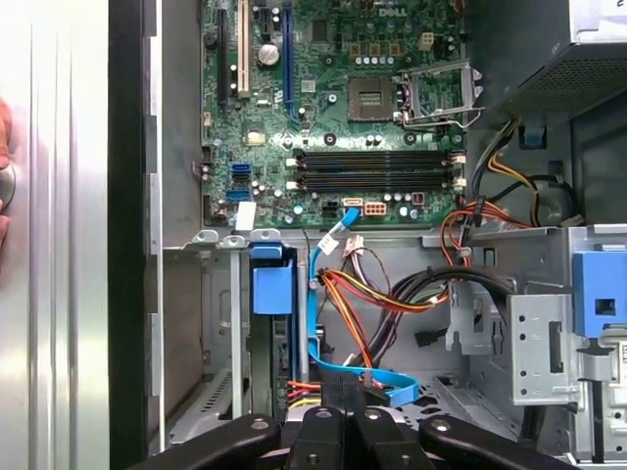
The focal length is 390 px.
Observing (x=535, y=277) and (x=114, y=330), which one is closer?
(x=114, y=330)

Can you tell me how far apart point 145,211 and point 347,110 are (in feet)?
0.74

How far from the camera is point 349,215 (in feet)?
1.02

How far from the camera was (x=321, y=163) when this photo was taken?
13.98 inches

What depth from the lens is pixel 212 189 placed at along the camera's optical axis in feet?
1.18

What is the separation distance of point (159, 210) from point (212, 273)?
0.562ft

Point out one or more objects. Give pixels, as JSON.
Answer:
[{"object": "flat blue cable", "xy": [313, 305]}]

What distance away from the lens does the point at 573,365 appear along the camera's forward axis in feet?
0.70

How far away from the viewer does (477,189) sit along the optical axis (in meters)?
0.35

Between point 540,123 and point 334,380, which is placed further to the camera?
point 540,123

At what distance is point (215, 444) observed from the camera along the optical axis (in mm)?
94

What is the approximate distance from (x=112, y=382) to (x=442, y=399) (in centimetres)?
25.3

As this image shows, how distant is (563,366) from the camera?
0.21 meters

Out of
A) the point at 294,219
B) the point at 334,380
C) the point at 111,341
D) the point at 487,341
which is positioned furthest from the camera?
the point at 294,219

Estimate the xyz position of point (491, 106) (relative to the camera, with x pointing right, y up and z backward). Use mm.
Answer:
(149, 112, -322)

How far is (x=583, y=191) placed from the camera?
1.166 feet

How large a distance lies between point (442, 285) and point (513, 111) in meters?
0.16

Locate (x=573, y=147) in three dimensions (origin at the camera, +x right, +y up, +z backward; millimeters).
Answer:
(250, 89, -368)
